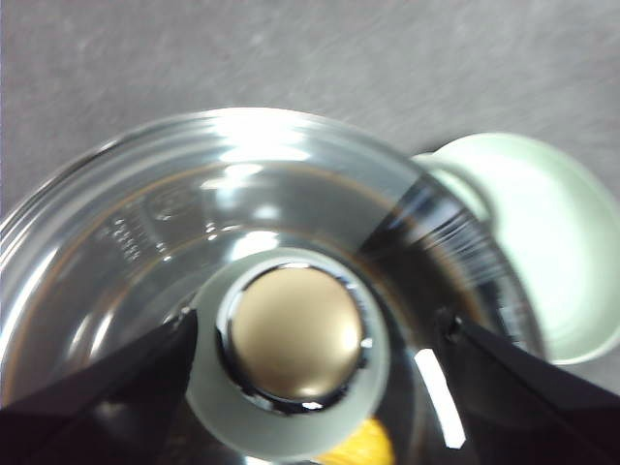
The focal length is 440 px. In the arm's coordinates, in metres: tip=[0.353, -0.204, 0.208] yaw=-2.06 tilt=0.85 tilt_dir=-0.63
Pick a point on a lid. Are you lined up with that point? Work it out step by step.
Lid: at (297, 297)
Where the gripper would land if lowered vertically: (317, 322)
Offset right in the picture: about -0.007 m
Offset up in the picture: about 0.007 m
Picture right, in the arm's axes = (cos(yaw), sin(yaw)) = (cos(-2.06), sin(-2.06)) = (-0.470, -0.883)
Picture up, in the arm's axes = (-sin(yaw), cos(yaw)) = (0.883, -0.470)
Move = offset right * picture right + offset up * picture up = -0.007 * (-0.470, -0.883) + 0.007 * (0.883, -0.470) = (0.009, 0.003) m
Goal = tip + move = (0.353, -0.204) + (0.009, 0.003) = (0.362, -0.201) m
Length of the move = sqrt(0.009^2 + 0.003^2) = 0.009 m
Lined up (within 0.02 m)? 0.009 < 0.02, so yes
